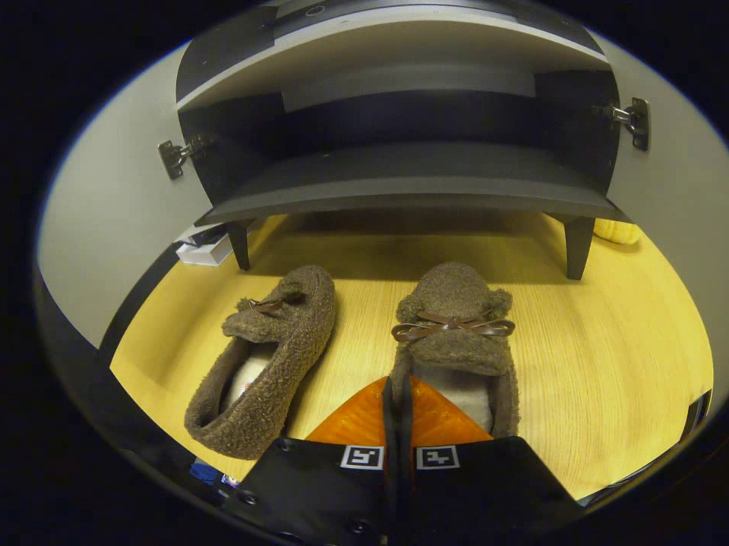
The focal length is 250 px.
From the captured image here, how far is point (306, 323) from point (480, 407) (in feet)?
0.479

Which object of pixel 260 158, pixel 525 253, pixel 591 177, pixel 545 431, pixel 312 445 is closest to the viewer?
pixel 312 445

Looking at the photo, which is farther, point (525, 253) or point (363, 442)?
point (525, 253)

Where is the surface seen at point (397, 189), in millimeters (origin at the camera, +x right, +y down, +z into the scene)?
(25, -75, 182)

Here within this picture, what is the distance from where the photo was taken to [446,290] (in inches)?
6.70

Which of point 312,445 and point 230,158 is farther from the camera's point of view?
point 230,158

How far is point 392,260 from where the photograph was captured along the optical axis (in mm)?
304

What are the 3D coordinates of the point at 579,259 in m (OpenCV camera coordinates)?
(0.242, -0.020, 0.196)

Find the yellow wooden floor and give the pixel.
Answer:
(609, 364)

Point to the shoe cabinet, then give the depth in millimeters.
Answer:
(404, 178), 200 millimeters

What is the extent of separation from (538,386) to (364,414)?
151 millimetres

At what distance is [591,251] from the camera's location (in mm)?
239

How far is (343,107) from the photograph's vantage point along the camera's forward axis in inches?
14.04

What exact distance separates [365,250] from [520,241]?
219 millimetres

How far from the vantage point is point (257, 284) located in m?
0.322

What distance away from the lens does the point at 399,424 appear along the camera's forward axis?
0.299ft

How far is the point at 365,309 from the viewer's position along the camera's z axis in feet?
0.824

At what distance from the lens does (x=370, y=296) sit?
26.4 cm

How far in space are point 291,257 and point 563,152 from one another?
432mm
